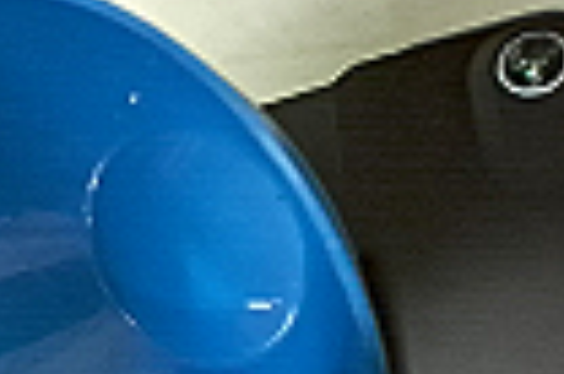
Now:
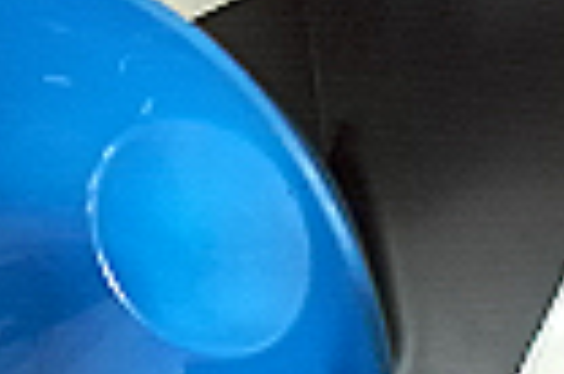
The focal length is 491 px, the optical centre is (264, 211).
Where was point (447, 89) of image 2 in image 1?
[477, 225]
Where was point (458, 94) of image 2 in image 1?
[488, 232]
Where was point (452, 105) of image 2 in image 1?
[482, 243]
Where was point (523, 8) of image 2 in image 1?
[557, 155]
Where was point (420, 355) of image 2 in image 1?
out of view
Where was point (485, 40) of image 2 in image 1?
[517, 181]
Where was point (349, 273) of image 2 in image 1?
on the gripper
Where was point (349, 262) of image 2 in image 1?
on the gripper
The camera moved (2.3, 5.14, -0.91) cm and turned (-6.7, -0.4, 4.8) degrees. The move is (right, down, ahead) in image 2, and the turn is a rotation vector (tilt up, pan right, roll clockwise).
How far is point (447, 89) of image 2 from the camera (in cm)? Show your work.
Match in image 1: (477, 225)
Lens distortion: small
With the camera's turn undone = (477, 225) rotated by (6.7, 0.4, -4.8) degrees = (480, 149)
Shift in y = 149 - 89 = 60 px
Pixels from centre = 149 - 211 = -62 px
Depth = (focal length × move down - pixels from centre × move ahead) / shift = (491 × 5.14 - (-62) × (-0.91)) / 60 = (2523.74 - 56.42) / 60 = 2467.32 / 60 = 41.1 cm
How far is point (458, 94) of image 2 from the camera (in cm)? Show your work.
Match in image 1: (488, 232)
Lens distortion: small
With the camera's turn undone = (488, 232) rotated by (6.7, 0.4, -4.8) degrees = (492, 155)
Shift in y = 155 - 94 = 61 px
Pixels from centre = 155 - 211 = -56 px
Depth = (focal length × move down - pixels from centre × move ahead) / shift = (491 × 5.14 - (-56) × (-0.91)) / 61 = (2523.74 - 50.96) / 61 = 2472.78 / 61 = 40.5 cm
